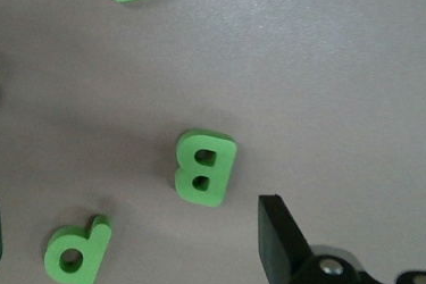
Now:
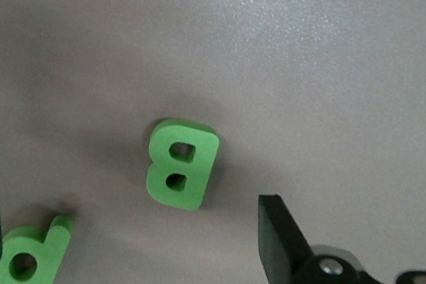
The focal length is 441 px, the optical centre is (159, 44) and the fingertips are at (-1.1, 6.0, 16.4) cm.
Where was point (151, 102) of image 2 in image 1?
[178, 115]
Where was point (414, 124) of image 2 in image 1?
[400, 126]
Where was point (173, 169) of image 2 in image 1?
[198, 172]
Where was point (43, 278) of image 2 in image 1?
[89, 270]
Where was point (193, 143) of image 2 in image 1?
[214, 150]
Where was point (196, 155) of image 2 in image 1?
[217, 160]
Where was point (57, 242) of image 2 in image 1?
[100, 238]
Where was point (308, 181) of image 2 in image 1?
[312, 179]
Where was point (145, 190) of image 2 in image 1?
[175, 190]
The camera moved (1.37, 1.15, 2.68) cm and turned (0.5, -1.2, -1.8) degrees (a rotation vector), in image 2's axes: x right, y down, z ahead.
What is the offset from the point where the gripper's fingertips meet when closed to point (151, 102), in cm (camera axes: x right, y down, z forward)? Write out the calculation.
In image 1: (178, 115)
Lens distortion: small
With the camera's turn undone = (178, 115) rotated by (-0.5, 1.2, 1.8) degrees = (185, 120)
Disparity in x = 185 - 151 = 34 px
Pixels from centre = 185 - 159 = 26 px
Depth = (focal length * move right - pixels from centre * move ahead) / disparity = (441 * 1.37 - 26 * 2.68) / 34 = (604.17 - 69.68) / 34 = 534.49 / 34 = 15.7 cm
Right of the camera = (x - centre x) * depth / focal length = (151 - 159) * 15.7 / 441 = -0.3 cm
Down from the camera = (y - centre y) * depth / focal length = (102 - 44) * 15.7 / 441 = 2.1 cm
Offset = (right, down, depth) - fingertips = (-0.3, 2.1, 15.7) - (-1.1, 6.0, 16.4) = (0.8, -3.9, -0.7) cm
Between the fingers? no
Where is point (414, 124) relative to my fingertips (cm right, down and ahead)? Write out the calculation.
In image 1: (400, 126)
Lens distortion: small
With the camera's turn undone = (400, 126) rotated by (-0.5, 1.2, 1.8) degrees = (410, 139)
Disparity in y = 139 - 124 = 15 px
Pixels from centre = 139 - 44 = 95 px
Depth = (focal length * move down - pixels from centre * move ahead) / disparity = (441 * 1.15 - 95 * 2.68) / 15 = (507.15 - 254.6) / 15 = 252.55 / 15 = 16.8 cm
Right of the camera = (x - centre x) * depth / focal length = (414 - 159) * 16.8 / 441 = 9.7 cm
Down from the camera = (y - centre y) * depth / focal length = (124 - 44) * 16.8 / 441 = 3.0 cm
Offset = (right, down, depth) - fingertips = (9.7, 3.0, 16.8) - (-1.1, 6.0, 16.4) = (10.8, -3.0, 0.4) cm
Between the fingers? no
